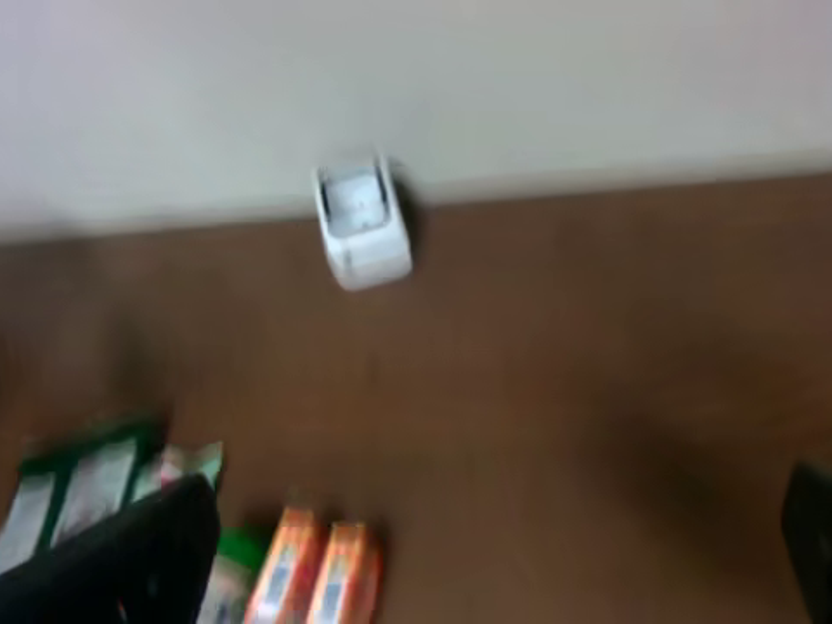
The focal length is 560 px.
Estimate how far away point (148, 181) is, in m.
0.743
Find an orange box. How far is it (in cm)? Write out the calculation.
Position in the image: (345, 591)
Edges: (321, 570), (376, 585)
Span in the image = sqrt((376 - 321)**2 + (585 - 570)**2) = 57 px
Actual span ~ 4.4 cm
Depth = focal length * actual span / span in the image = 560 * 4.4 / 57 = 43.2 cm
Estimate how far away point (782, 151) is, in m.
0.650
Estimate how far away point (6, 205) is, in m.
0.791
